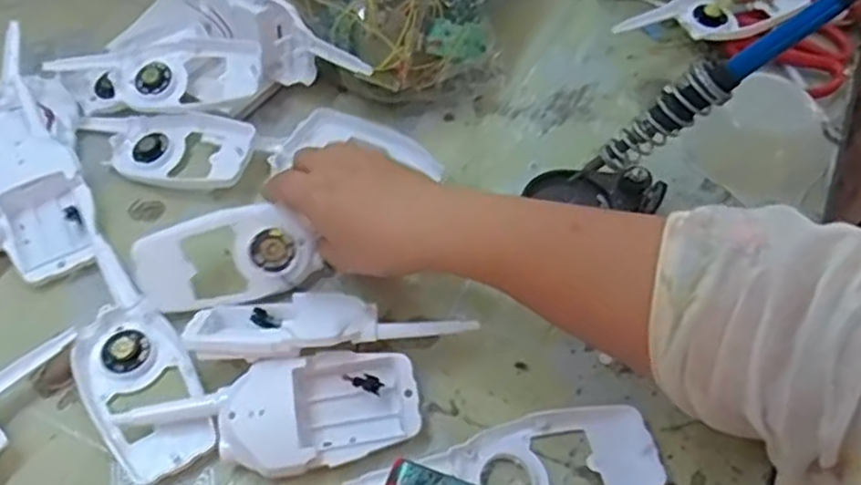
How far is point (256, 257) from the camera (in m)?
0.448
